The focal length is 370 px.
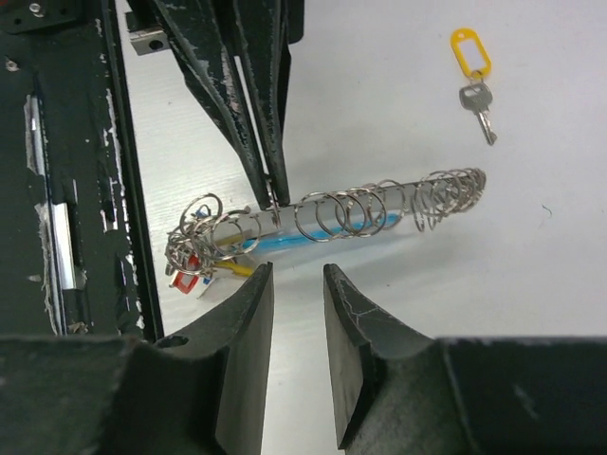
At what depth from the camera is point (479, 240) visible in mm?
279

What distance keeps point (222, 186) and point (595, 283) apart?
290 mm

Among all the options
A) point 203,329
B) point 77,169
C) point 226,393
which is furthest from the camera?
point 77,169

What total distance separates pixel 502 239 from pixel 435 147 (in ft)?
0.285

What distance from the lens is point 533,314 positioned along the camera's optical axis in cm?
26.9

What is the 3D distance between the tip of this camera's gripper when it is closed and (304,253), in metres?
0.132

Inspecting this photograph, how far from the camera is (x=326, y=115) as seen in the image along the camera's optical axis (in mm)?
300

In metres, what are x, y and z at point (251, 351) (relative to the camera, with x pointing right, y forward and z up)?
(-0.012, 0.085, -0.028)

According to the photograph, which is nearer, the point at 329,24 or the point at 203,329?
the point at 203,329

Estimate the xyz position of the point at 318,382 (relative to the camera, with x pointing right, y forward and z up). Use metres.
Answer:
(0.011, 0.266, -0.111)

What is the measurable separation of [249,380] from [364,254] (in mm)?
207

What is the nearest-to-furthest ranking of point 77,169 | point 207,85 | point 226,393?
point 226,393 < point 207,85 < point 77,169

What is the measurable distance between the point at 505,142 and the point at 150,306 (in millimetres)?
304

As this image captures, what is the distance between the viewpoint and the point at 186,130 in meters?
0.302

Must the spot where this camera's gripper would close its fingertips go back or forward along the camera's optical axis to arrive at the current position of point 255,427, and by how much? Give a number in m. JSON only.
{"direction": "back", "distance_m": 0.054}

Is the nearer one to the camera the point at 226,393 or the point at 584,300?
the point at 226,393

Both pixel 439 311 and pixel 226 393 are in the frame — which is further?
pixel 439 311

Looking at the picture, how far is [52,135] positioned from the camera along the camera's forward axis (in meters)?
0.302

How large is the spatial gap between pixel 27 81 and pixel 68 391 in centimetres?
37.6

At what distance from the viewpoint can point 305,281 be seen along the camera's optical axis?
27.8 centimetres

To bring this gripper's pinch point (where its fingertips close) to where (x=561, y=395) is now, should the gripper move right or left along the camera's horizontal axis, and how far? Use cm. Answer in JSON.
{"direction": "right", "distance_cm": 2.4}

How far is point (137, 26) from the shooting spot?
0.160 m

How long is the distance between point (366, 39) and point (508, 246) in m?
0.204

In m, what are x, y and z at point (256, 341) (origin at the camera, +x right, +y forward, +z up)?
(-0.012, 0.094, -0.029)

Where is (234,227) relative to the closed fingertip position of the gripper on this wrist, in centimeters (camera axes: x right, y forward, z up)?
(-2.9, 1.7, 1.7)

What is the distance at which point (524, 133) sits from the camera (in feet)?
0.958

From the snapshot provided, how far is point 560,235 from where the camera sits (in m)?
0.278
